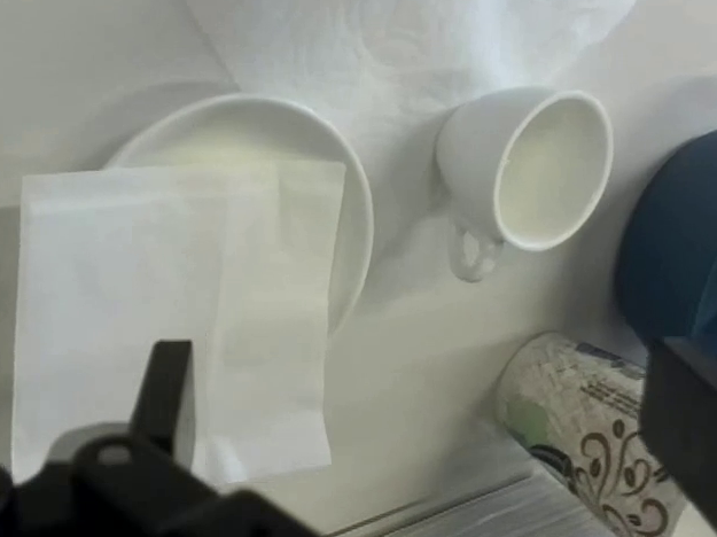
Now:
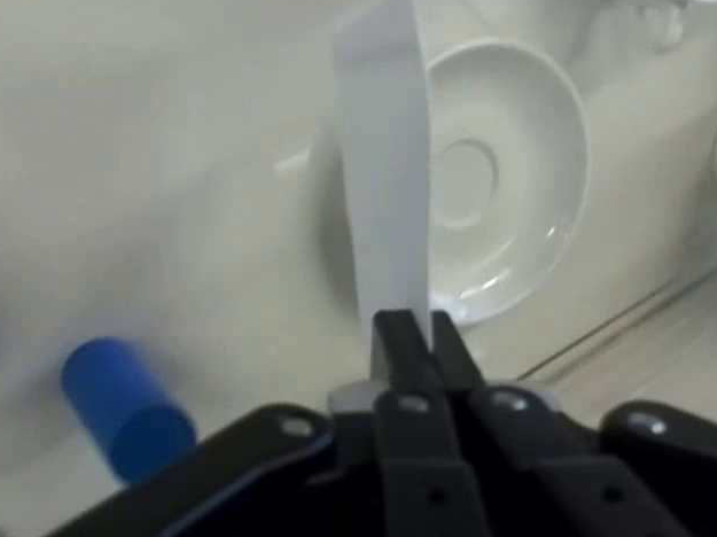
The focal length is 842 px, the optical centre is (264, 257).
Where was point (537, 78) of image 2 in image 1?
[341, 270]
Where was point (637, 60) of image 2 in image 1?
[448, 274]
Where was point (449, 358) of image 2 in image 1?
on the gripper
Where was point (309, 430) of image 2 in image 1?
on the gripper
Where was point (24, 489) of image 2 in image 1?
out of view
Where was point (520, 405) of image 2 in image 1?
on the gripper
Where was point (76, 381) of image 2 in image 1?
out of view
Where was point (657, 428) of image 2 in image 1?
on the gripper
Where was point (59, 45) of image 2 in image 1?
out of view
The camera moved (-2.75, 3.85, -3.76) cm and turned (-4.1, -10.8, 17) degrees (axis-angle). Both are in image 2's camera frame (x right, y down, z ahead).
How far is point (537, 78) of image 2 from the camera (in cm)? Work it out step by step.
Same point in image 1: (341, 270)
Lens distortion: small
Corrected for the turn = (341, 270) rotated by (4.1, 10.8, -17) degrees = (495, 162)
Shift in y = 162 - 78 = 84 px
Pixels from centre = 162 - 257 = -95 px
Depth = (focal length * move down - pixels from centre * move ahead) / shift = (842 * 3.85 - (-95) * (-3.76)) / 84 = (3241.7 - 357.2) / 84 = 2884.5 / 84 = 34.3 cm
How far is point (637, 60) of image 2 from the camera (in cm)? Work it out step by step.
Same point in image 1: (448, 274)
Lens distortion: small
Corrected for the turn = (448, 274) rotated by (4.1, 10.8, -17) degrees = (610, 131)
Shift in y = 131 - 60 = 71 px
Pixels from centre = 131 - 257 = -126 px
Depth = (focal length * move down - pixels from centre * move ahead) / shift = (842 * 3.85 - (-126) * (-3.76)) / 71 = (3241.7 - 473.76) / 71 = 2767.94 / 71 = 39.0 cm
